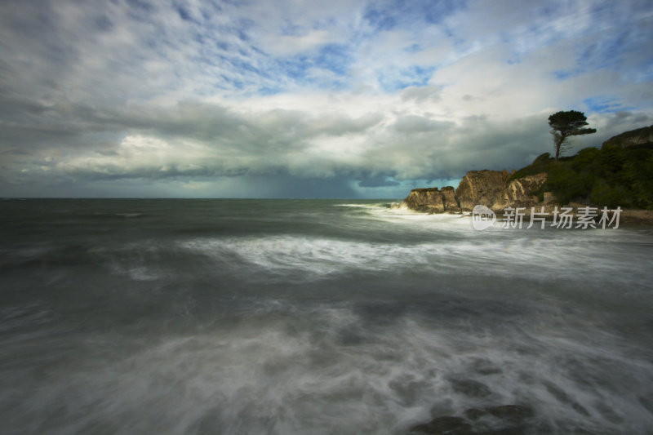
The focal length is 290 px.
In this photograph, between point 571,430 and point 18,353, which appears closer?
point 571,430

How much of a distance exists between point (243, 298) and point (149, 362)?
8.70ft

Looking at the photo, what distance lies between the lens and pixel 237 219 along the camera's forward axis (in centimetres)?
3164

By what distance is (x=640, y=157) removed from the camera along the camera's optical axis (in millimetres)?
21500

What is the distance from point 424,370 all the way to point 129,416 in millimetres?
3122

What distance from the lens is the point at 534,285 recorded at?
7.04m

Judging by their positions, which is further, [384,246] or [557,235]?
[557,235]

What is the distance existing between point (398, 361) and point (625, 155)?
28.9 meters

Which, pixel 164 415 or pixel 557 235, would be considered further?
pixel 557 235

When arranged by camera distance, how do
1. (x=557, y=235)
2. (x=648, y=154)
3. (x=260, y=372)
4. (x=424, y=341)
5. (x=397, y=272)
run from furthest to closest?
(x=648, y=154), (x=557, y=235), (x=397, y=272), (x=424, y=341), (x=260, y=372)

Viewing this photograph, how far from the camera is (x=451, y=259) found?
10.2 metres

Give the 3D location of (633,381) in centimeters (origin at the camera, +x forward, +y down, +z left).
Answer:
(324, 182, -342)

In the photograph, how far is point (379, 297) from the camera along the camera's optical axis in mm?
6227

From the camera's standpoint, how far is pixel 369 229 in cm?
2109

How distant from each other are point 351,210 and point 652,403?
178 ft

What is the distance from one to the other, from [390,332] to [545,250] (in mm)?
10429

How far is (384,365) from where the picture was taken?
11.7 ft

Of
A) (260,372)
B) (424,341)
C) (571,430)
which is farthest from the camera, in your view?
(424,341)

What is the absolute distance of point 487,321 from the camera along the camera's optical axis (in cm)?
490

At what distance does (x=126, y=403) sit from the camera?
2.92 meters

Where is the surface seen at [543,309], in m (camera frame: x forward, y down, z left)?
(5.46, 1.73, -4.06)

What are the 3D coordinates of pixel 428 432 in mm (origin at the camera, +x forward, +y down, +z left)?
(2527, 1868, -881)

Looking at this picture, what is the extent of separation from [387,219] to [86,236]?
82.4 feet
